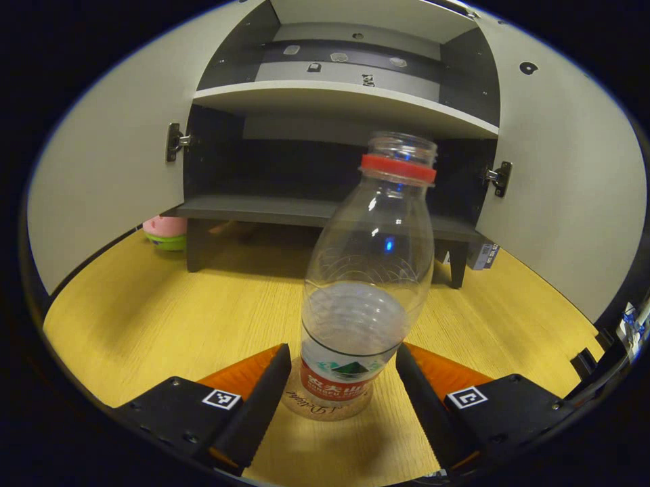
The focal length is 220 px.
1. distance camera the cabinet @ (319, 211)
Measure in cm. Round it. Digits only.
27
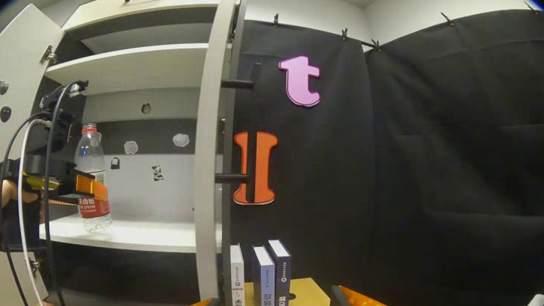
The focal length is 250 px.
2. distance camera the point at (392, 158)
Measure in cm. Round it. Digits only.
92
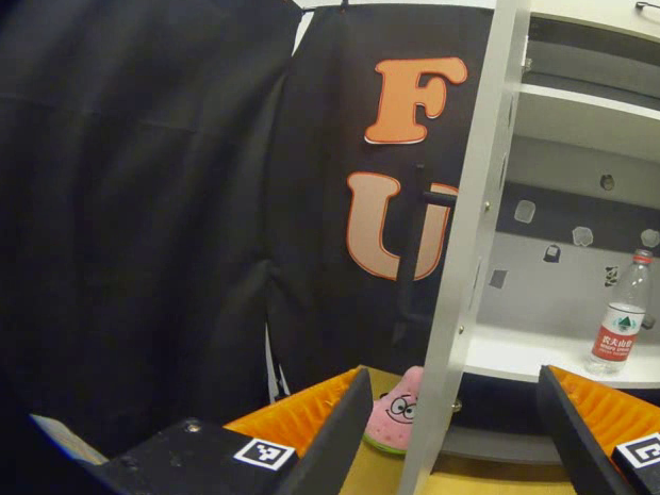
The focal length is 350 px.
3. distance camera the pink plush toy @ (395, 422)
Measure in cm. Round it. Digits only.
56
